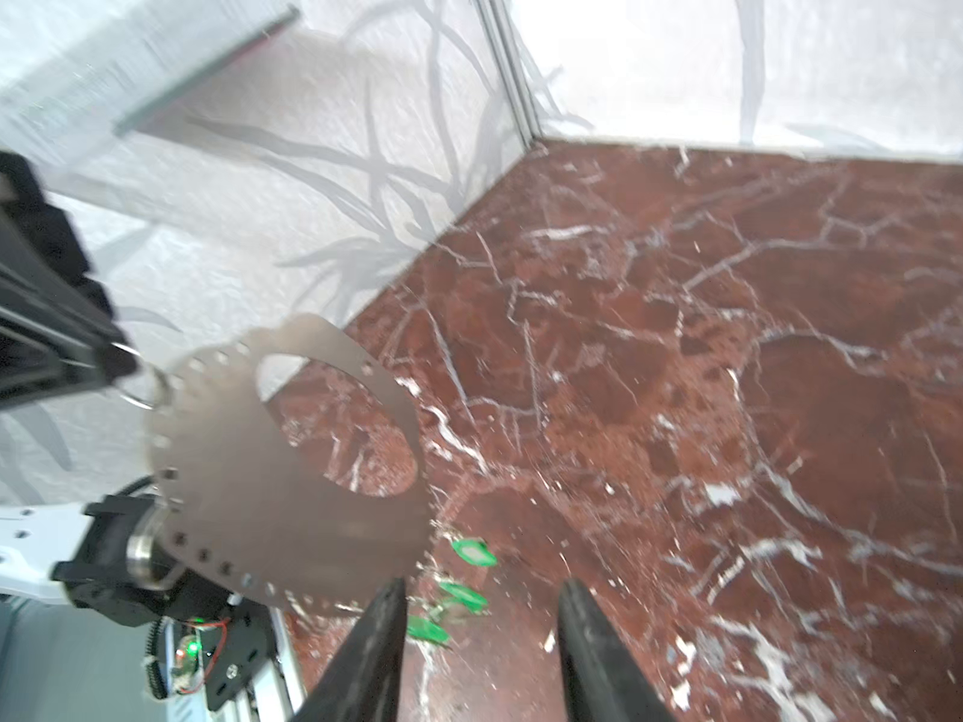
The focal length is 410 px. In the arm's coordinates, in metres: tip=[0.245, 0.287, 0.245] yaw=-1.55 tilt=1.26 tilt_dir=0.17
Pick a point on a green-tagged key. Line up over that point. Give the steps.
Green-tagged key: at (473, 600)
Going straight down, the gripper lands at: (632, 705)
Error right in the image: about -0.107 m
Error up in the image: about 0.068 m
Image right, in the arm's axes = (cos(yaw), sin(yaw)) = (cos(-1.55), sin(-1.55)) = (0.021, -1.000)
Image up, in the arm's axes = (-sin(yaw), cos(yaw)) = (1.000, 0.021)
Move = error right * image right + error up * image up = -0.107 * (0.021, -1.000) + 0.068 * (1.000, 0.021) = (0.066, 0.108) m
Goal = tip + move = (0.245, 0.287) + (0.066, 0.108) = (0.311, 0.395) m
Length of the move = sqrt(0.066^2 + 0.108^2) = 0.127 m
Lined up already (within 0.02 m)? 0.127 >= 0.02, so no
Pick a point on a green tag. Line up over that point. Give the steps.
Green tag: at (425, 630)
Going straight down, the gripper lands at: (632, 705)
Error right in the image: about -0.150 m
Error up in the image: about 0.053 m
Image right, in the arm's axes = (cos(yaw), sin(yaw)) = (cos(-1.55), sin(-1.55)) = (0.021, -1.000)
Image up, in the arm's axes = (-sin(yaw), cos(yaw)) = (1.000, 0.021)
Move = error right * image right + error up * image up = -0.150 * (0.021, -1.000) + 0.053 * (1.000, 0.021) = (0.050, 0.151) m
Goal = tip + move = (0.245, 0.287) + (0.050, 0.151) = (0.295, 0.438) m
Length of the move = sqrt(0.050^2 + 0.151^2) = 0.159 m
Lined up already (within 0.02 m)? 0.159 >= 0.02, so no
